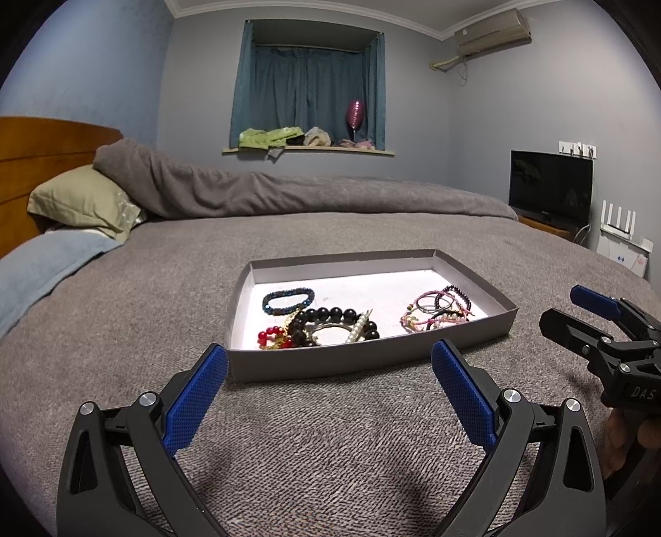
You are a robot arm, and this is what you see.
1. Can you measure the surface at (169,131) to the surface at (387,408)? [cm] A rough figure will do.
250 cm
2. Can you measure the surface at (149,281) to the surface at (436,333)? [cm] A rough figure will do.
42 cm
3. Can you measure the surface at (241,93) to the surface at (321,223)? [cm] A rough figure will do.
192 cm
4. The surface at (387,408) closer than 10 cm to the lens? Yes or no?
No
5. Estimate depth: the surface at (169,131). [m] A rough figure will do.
1.66 m
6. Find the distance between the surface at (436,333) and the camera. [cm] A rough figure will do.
20 cm
